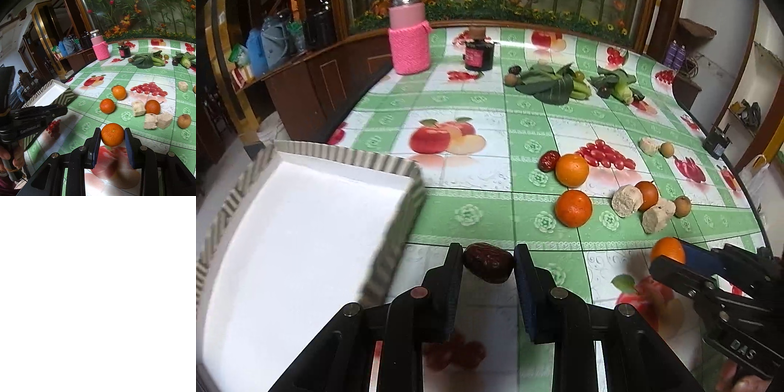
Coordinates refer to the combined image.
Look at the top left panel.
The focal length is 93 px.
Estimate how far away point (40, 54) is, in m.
2.696
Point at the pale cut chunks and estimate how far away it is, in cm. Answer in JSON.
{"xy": [151, 115], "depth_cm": 14.3}
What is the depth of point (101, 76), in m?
0.341
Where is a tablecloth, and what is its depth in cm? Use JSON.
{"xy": [163, 75], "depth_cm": 24.9}
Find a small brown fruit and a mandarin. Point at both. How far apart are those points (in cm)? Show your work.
Small brown fruit: pixel (184, 121), depth ≈ 12.0 cm
Mandarin: pixel (112, 134), depth ≈ 10.7 cm
Offset in the image plane ≈ 12.2 cm
Depth offset = 12.0 − 10.7 = 1.3 cm
Distance = √(offset in the image plane² + depth offset²) = √(12.2² + 1.3²) = 12.3 cm
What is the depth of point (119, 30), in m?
0.955
